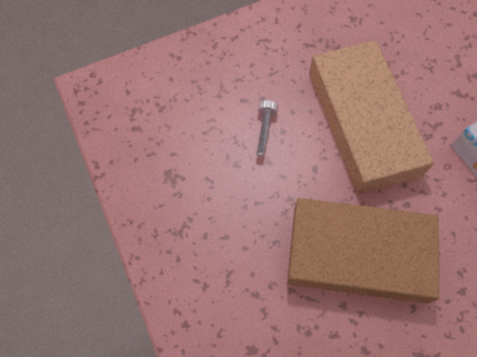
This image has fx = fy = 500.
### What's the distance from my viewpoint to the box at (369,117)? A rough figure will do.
Close to 339 millimetres.

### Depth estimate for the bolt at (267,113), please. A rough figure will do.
Looks like 358 millimetres.

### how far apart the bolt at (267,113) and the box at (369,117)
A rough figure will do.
Roughly 71 millimetres in a straight line.

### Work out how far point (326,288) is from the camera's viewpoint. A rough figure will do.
It's about 313 millimetres away.

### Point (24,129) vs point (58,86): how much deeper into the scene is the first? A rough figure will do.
By about 861 millimetres.

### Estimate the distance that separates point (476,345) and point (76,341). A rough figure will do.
Estimated: 920 millimetres.

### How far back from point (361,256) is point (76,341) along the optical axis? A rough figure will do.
743 millimetres behind.

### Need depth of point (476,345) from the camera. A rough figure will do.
Depth: 305 millimetres.

